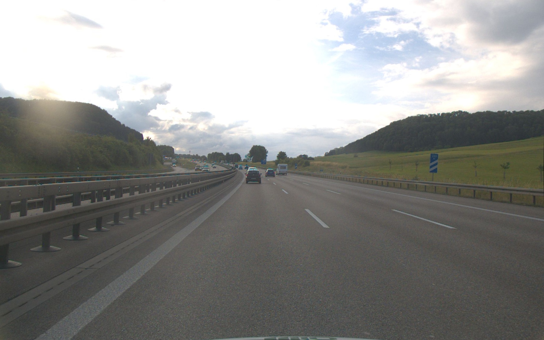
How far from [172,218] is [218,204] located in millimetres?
6823

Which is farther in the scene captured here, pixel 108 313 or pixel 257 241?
pixel 257 241

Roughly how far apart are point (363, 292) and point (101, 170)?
77.9 m

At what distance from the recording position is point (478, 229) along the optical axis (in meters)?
12.7

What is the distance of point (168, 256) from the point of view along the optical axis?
8336 mm

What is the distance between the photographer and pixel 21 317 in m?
4.87

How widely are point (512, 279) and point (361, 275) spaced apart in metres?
2.21

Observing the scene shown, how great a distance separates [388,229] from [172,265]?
7046mm

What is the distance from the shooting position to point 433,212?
18.2 meters

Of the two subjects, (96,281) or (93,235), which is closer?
(96,281)

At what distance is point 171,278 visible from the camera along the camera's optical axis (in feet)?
21.9

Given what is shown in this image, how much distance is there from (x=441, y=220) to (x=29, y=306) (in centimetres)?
1306

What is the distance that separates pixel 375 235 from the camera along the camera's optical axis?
11.5 m

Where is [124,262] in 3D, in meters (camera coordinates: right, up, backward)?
(-2.56, -1.53, -7.69)

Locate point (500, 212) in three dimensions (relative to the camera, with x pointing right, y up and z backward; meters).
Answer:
(8.95, -1.70, -18.26)

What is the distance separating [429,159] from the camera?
121 feet

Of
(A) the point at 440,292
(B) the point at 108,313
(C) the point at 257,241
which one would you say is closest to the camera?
(B) the point at 108,313

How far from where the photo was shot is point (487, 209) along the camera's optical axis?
19337 millimetres

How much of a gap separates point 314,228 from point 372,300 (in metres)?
7.11

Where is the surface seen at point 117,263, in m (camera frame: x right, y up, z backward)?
(-2.65, -1.54, -7.64)

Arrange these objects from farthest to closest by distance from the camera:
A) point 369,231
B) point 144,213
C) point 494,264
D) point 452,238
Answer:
point 144,213 → point 369,231 → point 452,238 → point 494,264

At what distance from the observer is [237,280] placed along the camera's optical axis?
6.62m
